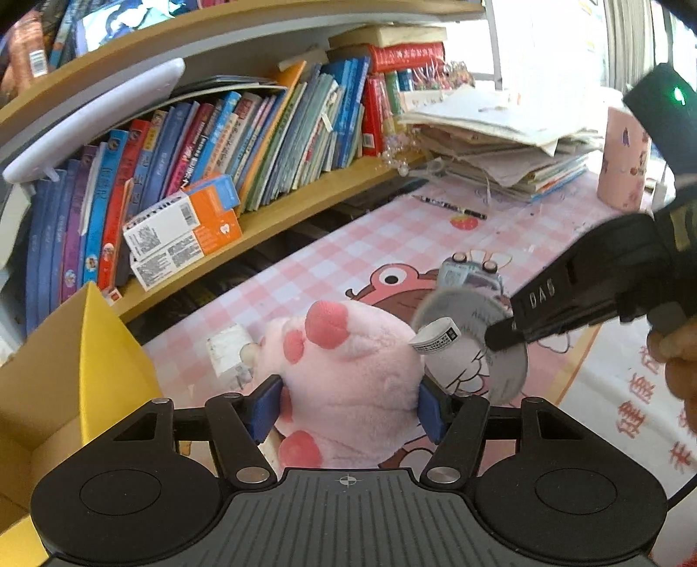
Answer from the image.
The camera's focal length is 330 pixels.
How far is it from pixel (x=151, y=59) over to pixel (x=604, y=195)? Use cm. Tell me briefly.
Approximately 70.0 cm.
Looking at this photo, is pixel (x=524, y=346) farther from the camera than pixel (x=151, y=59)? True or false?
false
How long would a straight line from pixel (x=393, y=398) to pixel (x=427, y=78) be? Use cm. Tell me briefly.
approx 60.6 cm
